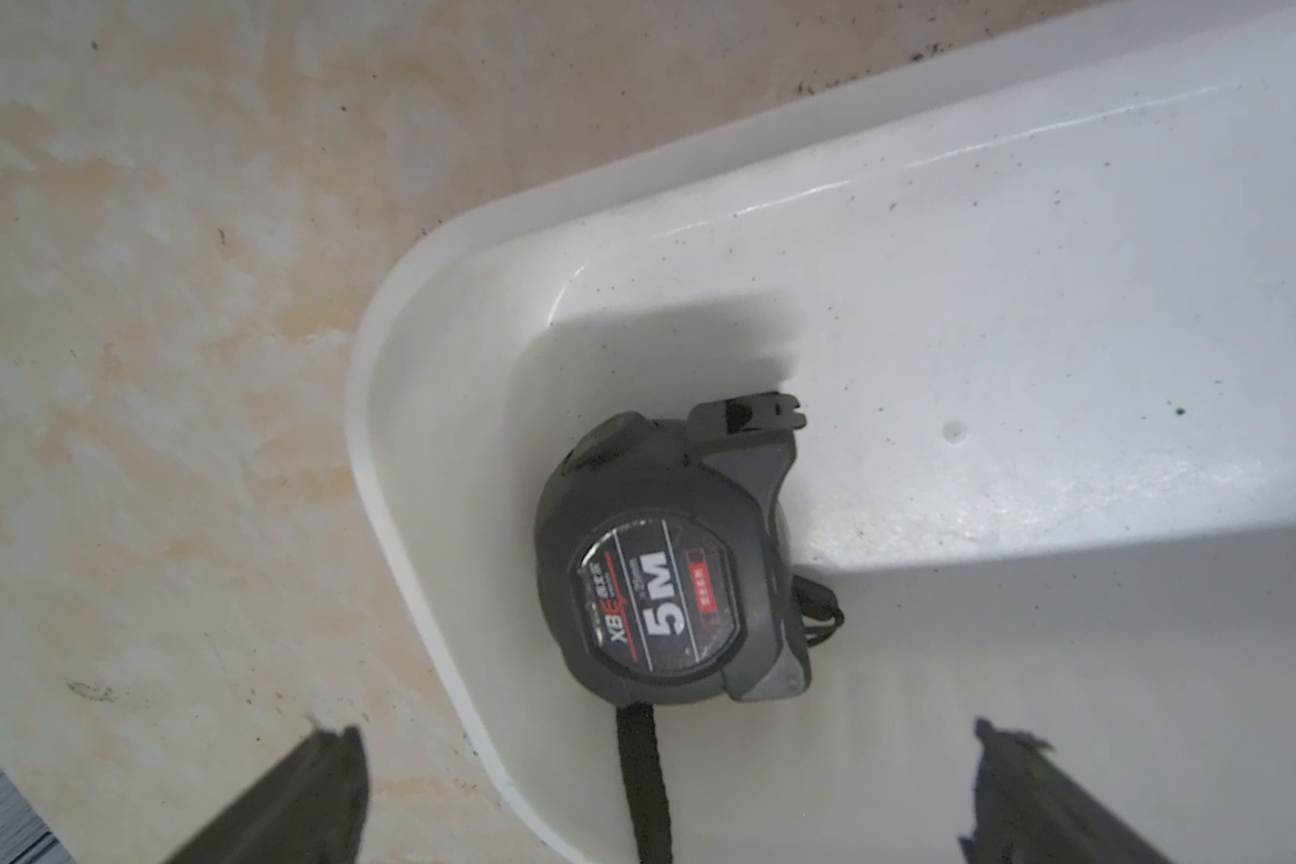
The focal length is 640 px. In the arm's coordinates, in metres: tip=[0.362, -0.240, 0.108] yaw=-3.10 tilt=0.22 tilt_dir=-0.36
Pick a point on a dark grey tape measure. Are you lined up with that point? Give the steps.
Dark grey tape measure: pixel (659, 564)
Where the gripper would land: (691, 532)
Error right in the image ~ -0.007 m
Error up in the image ~ -0.008 m
Image right, in the arm's axes = (cos(yaw), sin(yaw)) = (cos(-3.10), sin(-3.10)) = (-0.999, -0.042)
Image up, in the arm's axes = (-sin(yaw), cos(yaw)) = (0.042, -0.999)
Move = error right * image right + error up * image up = -0.007 * (-0.999, -0.042) + (-0.008) * (0.042, -0.999) = (0.007, 0.008) m
Goal = tip + move = (0.362, -0.240) + (0.007, 0.008) = (0.369, -0.232) m
Distance to move = sqrt(0.007**2 + 0.008**2) = 0.011 m
Lined up (within 0.02 m)? 0.011 < 0.02, so yes
